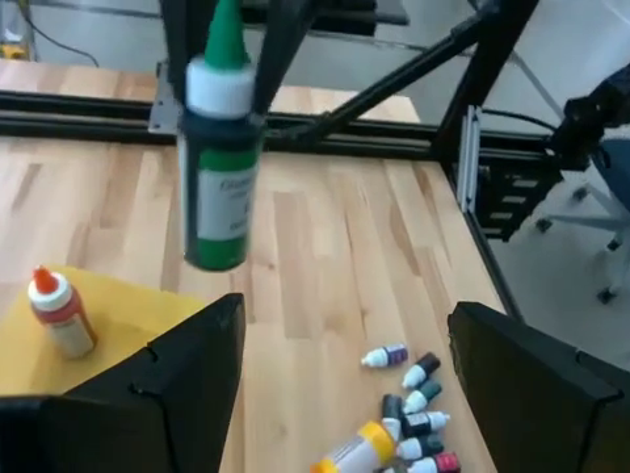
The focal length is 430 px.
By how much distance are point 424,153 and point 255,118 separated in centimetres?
55.3

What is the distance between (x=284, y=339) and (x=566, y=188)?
2187 millimetres

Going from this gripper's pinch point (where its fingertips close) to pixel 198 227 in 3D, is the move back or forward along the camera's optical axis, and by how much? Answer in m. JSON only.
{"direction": "forward", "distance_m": 0.078}

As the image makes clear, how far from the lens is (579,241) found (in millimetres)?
1949

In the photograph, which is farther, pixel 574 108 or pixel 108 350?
pixel 574 108

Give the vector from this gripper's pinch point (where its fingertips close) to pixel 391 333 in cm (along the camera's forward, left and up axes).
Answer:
(36.2, -7.5, -8.7)

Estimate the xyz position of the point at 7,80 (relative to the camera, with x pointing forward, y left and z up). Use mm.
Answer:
(616, 450, 227)

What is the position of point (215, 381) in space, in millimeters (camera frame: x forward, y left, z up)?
(81, 19, -28)

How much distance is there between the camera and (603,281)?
1.813 m

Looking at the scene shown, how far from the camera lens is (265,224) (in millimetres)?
538

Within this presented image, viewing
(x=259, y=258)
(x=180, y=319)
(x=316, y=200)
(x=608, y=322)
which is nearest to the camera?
(x=180, y=319)

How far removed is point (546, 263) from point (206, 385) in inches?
79.64

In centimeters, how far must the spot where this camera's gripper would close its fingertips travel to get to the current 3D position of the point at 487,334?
3.4

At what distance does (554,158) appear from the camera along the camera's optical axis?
0.725m

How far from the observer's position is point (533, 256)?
183.7 cm

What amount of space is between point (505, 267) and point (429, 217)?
1339mm

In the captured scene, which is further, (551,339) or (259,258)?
(259,258)

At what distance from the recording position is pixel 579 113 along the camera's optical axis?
68.0 cm

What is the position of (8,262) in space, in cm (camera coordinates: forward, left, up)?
(44.1, 32.2, -2.7)

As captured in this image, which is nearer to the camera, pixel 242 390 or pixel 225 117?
pixel 225 117

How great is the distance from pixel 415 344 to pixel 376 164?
29.5cm

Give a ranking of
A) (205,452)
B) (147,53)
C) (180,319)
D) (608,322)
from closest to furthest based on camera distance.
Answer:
(205,452)
(180,319)
(608,322)
(147,53)

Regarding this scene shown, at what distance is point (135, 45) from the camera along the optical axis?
7.705 ft

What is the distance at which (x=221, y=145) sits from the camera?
0.163m

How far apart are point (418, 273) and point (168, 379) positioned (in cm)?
49.4

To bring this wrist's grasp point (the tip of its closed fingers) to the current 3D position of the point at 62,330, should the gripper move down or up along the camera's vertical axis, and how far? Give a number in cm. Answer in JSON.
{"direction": "down", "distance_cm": 5.8}

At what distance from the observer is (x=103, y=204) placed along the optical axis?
511mm
